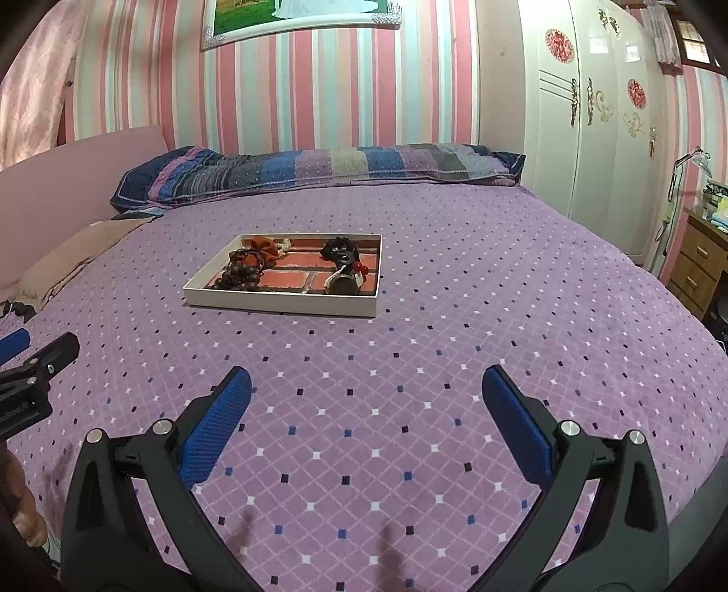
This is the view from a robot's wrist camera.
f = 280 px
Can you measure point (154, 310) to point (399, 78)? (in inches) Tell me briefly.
Just about 72.2 inches.
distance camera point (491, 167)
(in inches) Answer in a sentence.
That's 48.5 inches.
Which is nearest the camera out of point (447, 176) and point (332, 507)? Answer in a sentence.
The closer one is point (332, 507).
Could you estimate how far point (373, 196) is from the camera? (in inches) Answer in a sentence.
Point (373, 196) sits about 40.0 inches away.
